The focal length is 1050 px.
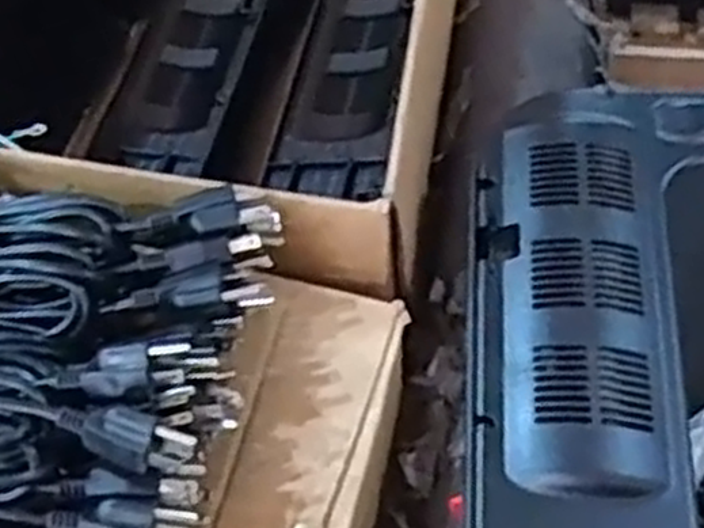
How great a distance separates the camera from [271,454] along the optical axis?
576 millimetres

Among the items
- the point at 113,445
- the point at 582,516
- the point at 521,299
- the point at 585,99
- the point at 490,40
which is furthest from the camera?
the point at 490,40

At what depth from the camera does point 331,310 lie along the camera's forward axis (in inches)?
23.84

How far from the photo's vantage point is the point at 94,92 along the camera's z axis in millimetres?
969

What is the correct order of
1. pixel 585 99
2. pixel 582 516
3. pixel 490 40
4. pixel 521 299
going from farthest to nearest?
pixel 490 40
pixel 585 99
pixel 521 299
pixel 582 516

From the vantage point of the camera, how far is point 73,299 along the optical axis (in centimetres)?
55.3

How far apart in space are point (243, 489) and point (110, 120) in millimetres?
473

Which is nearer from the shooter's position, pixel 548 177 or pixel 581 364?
pixel 581 364

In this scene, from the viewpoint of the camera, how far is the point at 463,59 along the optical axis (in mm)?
800

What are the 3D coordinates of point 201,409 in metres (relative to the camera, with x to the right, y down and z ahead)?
(-0.077, 0.074, 0.532)

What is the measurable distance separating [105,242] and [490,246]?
9.05 inches

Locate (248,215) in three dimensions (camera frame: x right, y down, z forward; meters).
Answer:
(-0.057, -0.027, 0.581)

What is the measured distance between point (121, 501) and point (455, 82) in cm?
43.7

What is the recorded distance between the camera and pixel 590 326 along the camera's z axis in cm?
59.3

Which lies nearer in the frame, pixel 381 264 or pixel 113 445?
pixel 113 445

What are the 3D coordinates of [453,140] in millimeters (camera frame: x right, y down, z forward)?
(73, -90, 769)

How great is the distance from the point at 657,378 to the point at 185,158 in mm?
460

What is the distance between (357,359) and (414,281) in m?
0.104

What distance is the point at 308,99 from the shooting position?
0.919 m

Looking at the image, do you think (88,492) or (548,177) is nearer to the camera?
(88,492)

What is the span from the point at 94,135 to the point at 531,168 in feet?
1.432

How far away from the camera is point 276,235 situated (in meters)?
0.596

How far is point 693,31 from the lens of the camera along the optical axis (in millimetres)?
1891
